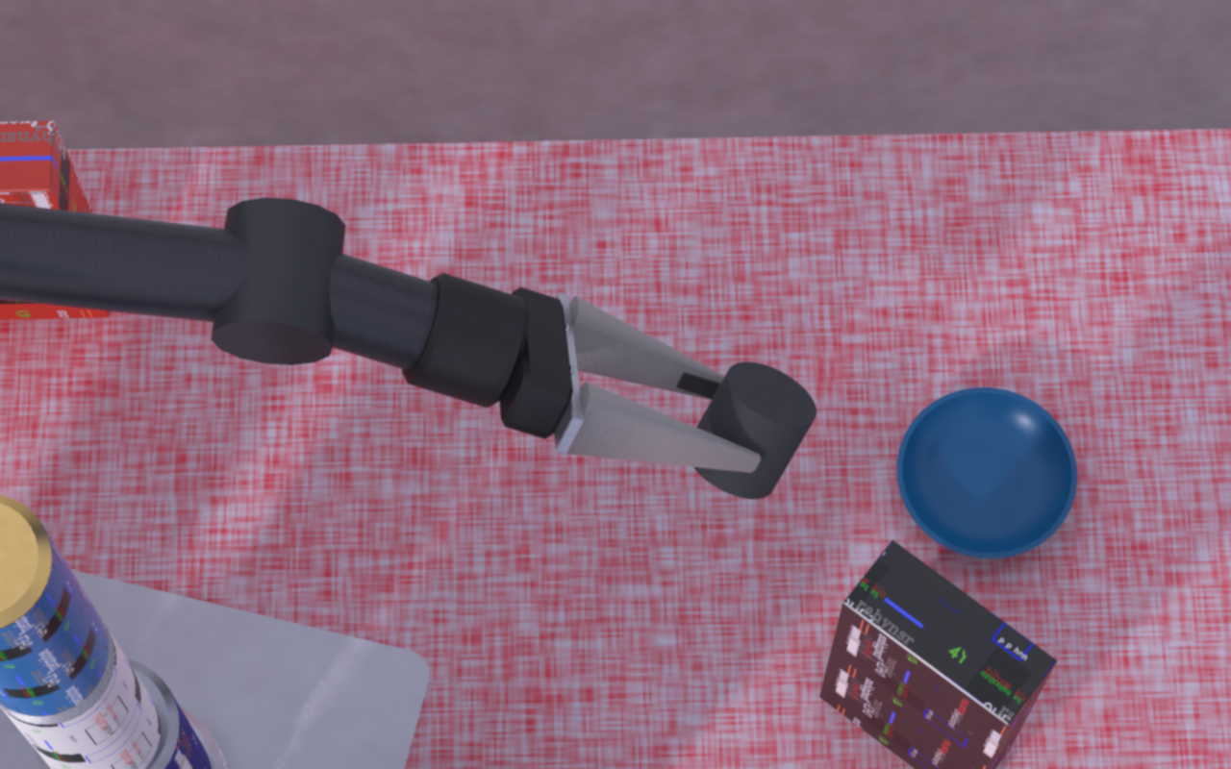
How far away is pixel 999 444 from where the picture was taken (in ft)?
4.99

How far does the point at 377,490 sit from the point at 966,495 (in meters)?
0.30

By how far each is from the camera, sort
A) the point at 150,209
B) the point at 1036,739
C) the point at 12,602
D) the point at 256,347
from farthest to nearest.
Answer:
the point at 150,209 → the point at 1036,739 → the point at 256,347 → the point at 12,602

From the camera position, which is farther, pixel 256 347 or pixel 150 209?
pixel 150 209

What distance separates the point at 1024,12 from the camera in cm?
183.3

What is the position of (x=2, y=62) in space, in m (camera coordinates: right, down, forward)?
(-0.391, -0.206, 1.873)

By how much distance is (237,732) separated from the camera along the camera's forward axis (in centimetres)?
147.3

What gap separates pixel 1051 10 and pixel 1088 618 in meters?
0.49

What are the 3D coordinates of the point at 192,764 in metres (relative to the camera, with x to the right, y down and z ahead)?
(-0.196, 0.176, 1.362)

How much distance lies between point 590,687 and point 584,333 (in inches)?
7.52

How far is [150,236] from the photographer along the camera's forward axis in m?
1.32

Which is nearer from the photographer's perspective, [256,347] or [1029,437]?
[256,347]

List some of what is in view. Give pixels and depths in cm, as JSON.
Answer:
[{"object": "box", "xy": [931, 668], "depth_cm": 130.7}]

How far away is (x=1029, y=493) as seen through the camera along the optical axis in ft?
4.96

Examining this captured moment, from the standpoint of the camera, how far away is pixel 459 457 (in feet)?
5.00

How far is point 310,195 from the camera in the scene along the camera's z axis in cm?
157.6

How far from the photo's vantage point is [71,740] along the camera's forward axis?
47.64 inches

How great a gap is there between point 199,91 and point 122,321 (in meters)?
0.40
